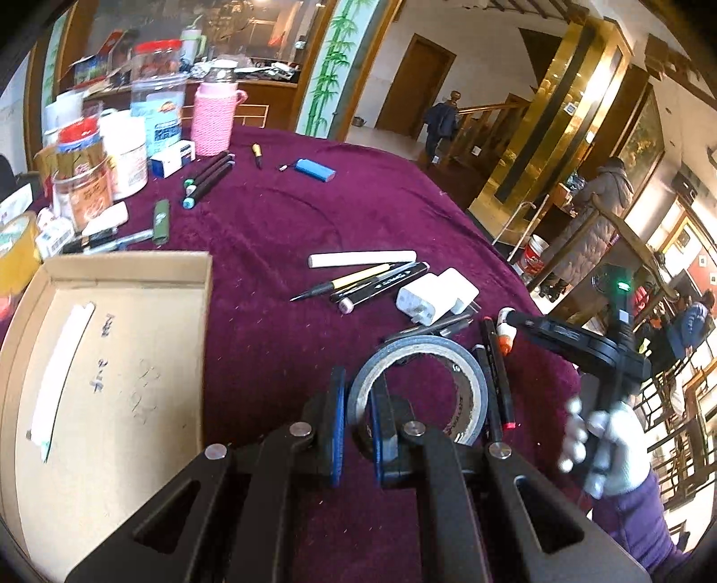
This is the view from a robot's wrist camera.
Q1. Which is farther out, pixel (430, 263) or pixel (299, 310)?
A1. pixel (430, 263)

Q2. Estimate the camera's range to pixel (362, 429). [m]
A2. 0.099 m

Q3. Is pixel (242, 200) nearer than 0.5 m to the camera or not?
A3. yep

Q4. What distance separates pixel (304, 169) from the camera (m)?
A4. 0.447 m

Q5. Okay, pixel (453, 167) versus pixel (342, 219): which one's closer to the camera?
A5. pixel (342, 219)

